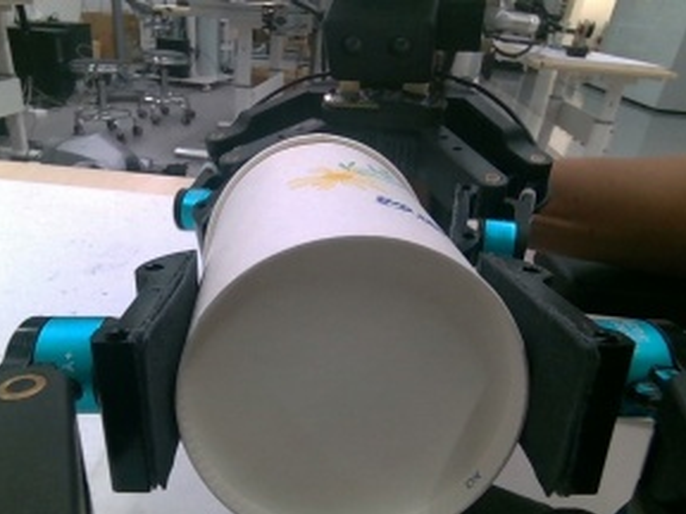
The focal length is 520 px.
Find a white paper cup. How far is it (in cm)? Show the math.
Pixel: (351, 374)
Opposite edges: (194, 464), (458, 254)
Size in pixels = √((458 - 194)² + (464 - 254)²) = 337 px
True size ≈ 5.2 cm
Depth = focal length · true size / size in pixels = 520 · 5.2 / 337 = 8.0 cm
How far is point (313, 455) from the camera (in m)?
0.082
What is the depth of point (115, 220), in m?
0.450
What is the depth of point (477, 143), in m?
0.196
